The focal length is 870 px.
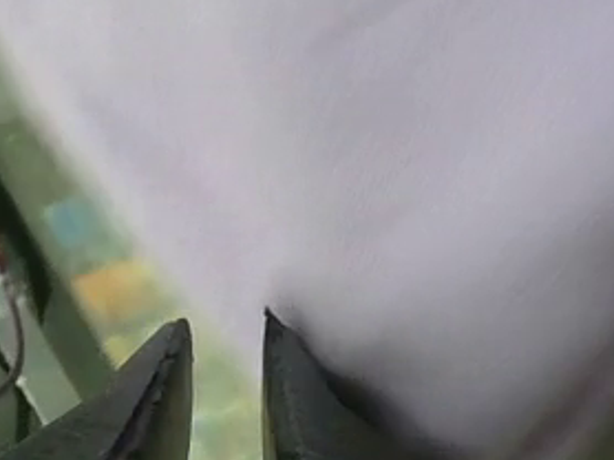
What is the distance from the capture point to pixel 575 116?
0.336ft

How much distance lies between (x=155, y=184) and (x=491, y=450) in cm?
11.2

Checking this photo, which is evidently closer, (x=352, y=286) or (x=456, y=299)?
(x=456, y=299)

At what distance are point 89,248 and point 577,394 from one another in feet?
0.93

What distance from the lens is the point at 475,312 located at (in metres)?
0.13

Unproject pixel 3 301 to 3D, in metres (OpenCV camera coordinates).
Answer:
(-0.217, 0.051, 0.608)

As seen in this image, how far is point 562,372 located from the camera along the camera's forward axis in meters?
0.12

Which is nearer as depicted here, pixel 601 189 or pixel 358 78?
pixel 601 189

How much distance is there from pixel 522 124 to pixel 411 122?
2.2 centimetres

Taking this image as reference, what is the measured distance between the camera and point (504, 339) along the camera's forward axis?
0.406 ft

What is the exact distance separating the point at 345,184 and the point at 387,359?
30 millimetres

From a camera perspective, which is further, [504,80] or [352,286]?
[352,286]

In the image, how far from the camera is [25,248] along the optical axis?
1.625ft

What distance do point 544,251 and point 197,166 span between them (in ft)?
0.33

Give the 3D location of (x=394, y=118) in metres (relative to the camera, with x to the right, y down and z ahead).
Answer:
(0.013, -0.017, 0.131)

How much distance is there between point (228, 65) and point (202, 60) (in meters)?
0.01

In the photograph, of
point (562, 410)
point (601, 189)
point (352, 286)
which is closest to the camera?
point (601, 189)

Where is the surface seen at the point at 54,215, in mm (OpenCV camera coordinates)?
(-120, -7, 407)

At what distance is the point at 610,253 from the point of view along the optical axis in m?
0.10

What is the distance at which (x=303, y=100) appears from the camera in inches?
5.91

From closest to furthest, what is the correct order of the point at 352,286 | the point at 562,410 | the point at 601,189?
1. the point at 601,189
2. the point at 562,410
3. the point at 352,286

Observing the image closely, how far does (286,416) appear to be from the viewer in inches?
3.98

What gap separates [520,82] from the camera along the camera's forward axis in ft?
0.36
